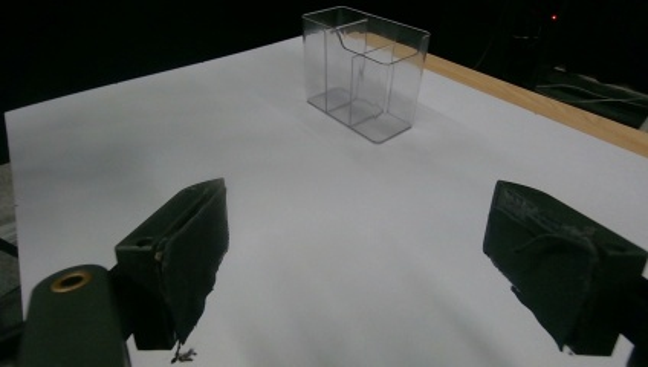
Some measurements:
I'd like to know how much farther pixel [434, 156] is than pixel [602, 337] from where the camera is. In cm, please. -> about 25.8 cm
Between pixel [179, 231] and the organizer at [367, 72], which is nearer the lens? -> pixel [179, 231]
Give me the difference in range between pixel [431, 256] and pixel [142, 248], the first being farther. In cm, please. -> about 17.6 cm
Is the distance from the camera to pixel [98, 107] greater than the distance to pixel [375, 45]? -> yes
Find the real distance, not the image one, between the organizer at [367, 72] and pixel [98, 107]. In cm, please. -> about 34.0 cm
